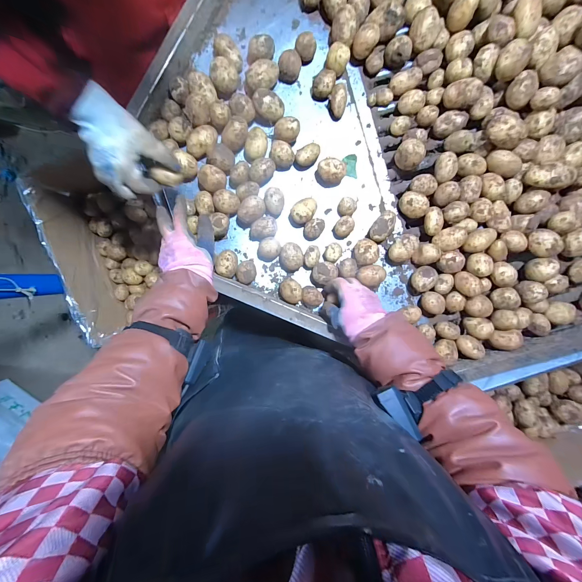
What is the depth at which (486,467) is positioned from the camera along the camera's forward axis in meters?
0.283

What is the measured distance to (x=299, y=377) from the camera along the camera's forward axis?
295 millimetres

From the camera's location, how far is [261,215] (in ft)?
1.663

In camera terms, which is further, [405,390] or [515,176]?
[515,176]

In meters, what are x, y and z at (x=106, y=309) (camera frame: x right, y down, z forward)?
(-0.481, 0.048, 0.687)

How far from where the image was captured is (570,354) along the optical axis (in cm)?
51.4

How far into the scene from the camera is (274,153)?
1.640 ft

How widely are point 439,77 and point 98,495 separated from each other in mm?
755

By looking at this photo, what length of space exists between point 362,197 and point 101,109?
0.438 metres

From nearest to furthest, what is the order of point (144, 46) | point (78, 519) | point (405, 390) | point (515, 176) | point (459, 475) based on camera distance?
point (78, 519) → point (459, 475) → point (405, 390) → point (144, 46) → point (515, 176)

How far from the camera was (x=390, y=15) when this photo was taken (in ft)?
1.541

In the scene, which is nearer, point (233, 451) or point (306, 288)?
point (233, 451)

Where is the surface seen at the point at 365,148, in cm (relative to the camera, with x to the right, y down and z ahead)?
(14.8, -28.4, 52.8)

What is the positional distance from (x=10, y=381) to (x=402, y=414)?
6.075 feet

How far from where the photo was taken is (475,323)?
51.9 cm

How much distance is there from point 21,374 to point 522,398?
206.2 cm

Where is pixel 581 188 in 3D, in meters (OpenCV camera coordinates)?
(0.564, -0.199, 0.512)

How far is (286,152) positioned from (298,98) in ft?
0.420

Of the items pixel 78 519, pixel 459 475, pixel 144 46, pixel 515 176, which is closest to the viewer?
pixel 78 519

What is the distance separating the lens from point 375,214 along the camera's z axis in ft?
1.752

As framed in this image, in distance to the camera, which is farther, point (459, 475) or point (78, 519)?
point (459, 475)

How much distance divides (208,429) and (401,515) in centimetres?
15.7

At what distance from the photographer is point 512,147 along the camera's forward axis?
1.571 ft
